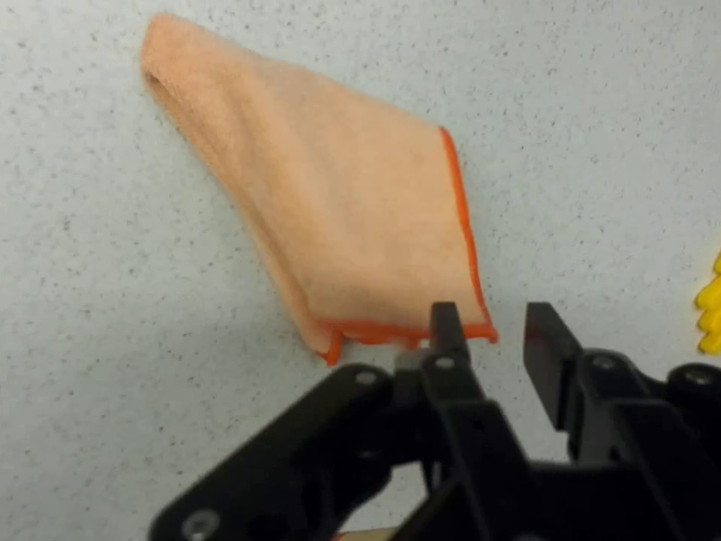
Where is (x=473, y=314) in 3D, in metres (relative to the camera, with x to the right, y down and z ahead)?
(0.060, 0.023, 0.289)

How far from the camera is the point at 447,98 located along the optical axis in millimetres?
293

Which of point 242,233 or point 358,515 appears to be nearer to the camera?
point 242,233

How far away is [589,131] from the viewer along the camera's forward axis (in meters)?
0.327

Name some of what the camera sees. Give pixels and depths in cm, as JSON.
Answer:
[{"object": "orange cloth", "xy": [348, 202], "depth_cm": 25.5}]

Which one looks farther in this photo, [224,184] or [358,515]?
[358,515]

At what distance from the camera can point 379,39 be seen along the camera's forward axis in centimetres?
27.3

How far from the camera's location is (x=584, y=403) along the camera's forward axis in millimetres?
118

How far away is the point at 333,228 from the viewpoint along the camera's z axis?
25.2cm

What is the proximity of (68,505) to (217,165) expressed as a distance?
0.613ft

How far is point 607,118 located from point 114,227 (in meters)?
0.281

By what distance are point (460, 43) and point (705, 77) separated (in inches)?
7.07

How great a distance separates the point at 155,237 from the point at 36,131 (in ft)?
0.209

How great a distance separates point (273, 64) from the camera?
243 millimetres

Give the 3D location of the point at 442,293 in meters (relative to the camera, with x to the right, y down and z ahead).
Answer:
(0.042, 0.012, 0.280)

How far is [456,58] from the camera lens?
0.288 metres

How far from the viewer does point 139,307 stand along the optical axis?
270 millimetres
